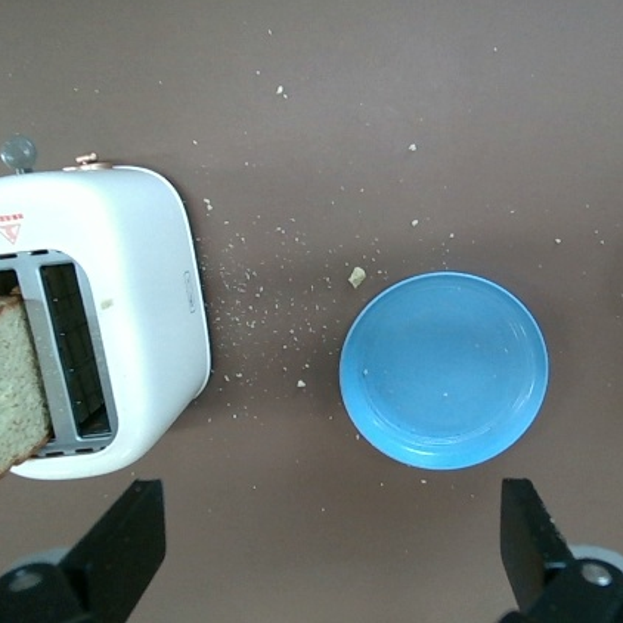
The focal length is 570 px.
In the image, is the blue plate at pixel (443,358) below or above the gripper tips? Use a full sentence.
The blue plate at pixel (443,358) appears above the gripper tips in the image.
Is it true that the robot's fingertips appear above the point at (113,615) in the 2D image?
Yes.
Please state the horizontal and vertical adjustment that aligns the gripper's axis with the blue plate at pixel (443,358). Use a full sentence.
To center the blue plate at pixel (443,358) on the tool axis, the gripper moves 8.0 cm to the right and 5.3 cm down.
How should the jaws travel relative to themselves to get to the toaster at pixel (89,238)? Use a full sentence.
The fingertips will meet the toaster at pixel (89,238) after a gripper-frame move of 17.8 cm to the left, 6.8 cm up and 22.3 cm forward.
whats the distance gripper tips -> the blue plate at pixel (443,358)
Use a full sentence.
Measured from the fingertips, the blue plate at pixel (443,358) is 40.3 cm away.
